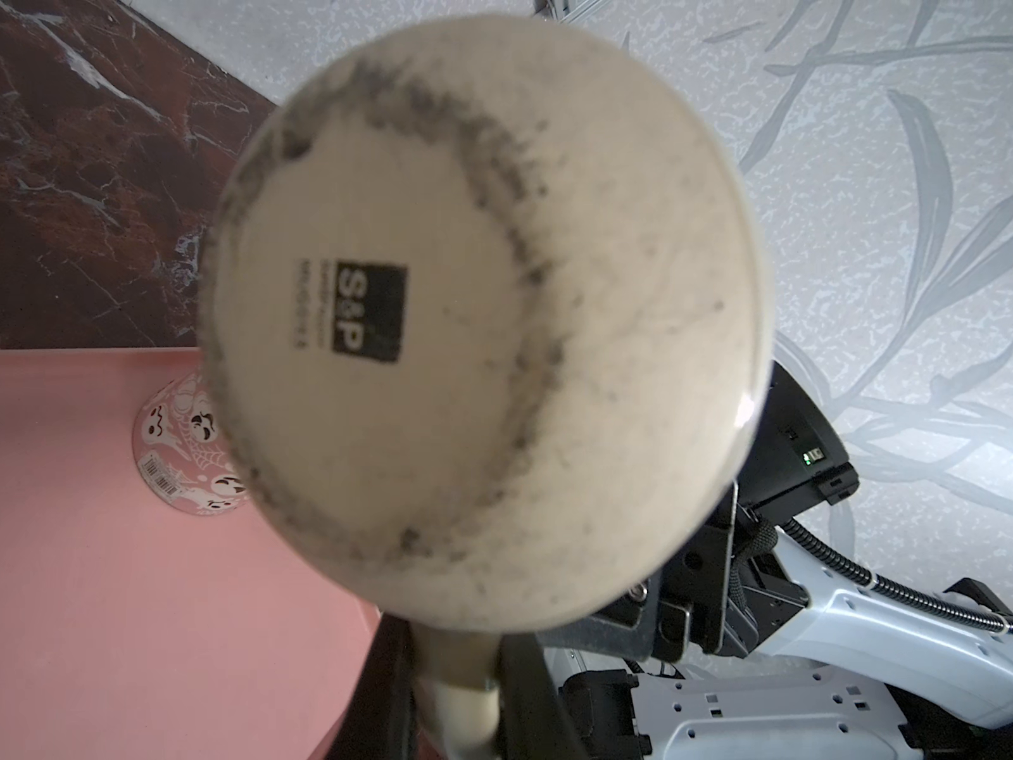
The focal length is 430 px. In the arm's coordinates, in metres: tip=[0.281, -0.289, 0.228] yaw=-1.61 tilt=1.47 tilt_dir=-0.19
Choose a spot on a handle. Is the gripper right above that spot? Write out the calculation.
Handle: at (455, 698)
Spot straight below the gripper: below the picture
Error right in the picture ~ -0.015 m
Error up in the picture ~ -0.020 m (measured in the arm's xy plane; from this camera angle, the point appears above the landing spot)
Picture right, in the arm's axes = (cos(yaw), sin(yaw)) = (cos(-1.61), sin(-1.61)) = (-0.039, -0.999)
Picture up, in the arm's axes = (-sin(yaw), cos(yaw)) = (0.999, -0.039)
Move = error right * picture right + error up * picture up = -0.015 * (-0.039, -0.999) + (-0.020) * (0.999, -0.039) = (-0.019, 0.016) m
Target = tip + move = (0.281, -0.289) + (-0.019, 0.016) = (0.262, -0.273) m
Distance to move = sqrt((-0.019)**2 + 0.016**2) = 0.025 m
Lined up (within 0.02 m)? 0.025 >= 0.02, so no
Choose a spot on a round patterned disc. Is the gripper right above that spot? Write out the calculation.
Round patterned disc: at (178, 447)
Spot straight below the gripper: below the picture
Error right in the picture ~ -0.027 m
Error up in the picture ~ 0.119 m
Picture right, in the arm's axes = (cos(yaw), sin(yaw)) = (cos(-1.61), sin(-1.61)) = (-0.039, -0.999)
Picture up, in the arm's axes = (-sin(yaw), cos(yaw)) = (0.999, -0.039)
Move = error right * picture right + error up * picture up = -0.027 * (-0.039, -0.999) + 0.119 * (0.999, -0.039) = (0.120, 0.022) m
Target = tip + move = (0.281, -0.289) + (0.120, 0.022) = (0.401, -0.267) m
Distance to move = sqrt(0.120**2 + 0.022**2) = 0.122 m
Lined up (within 0.02 m)? 0.122 >= 0.02, so no
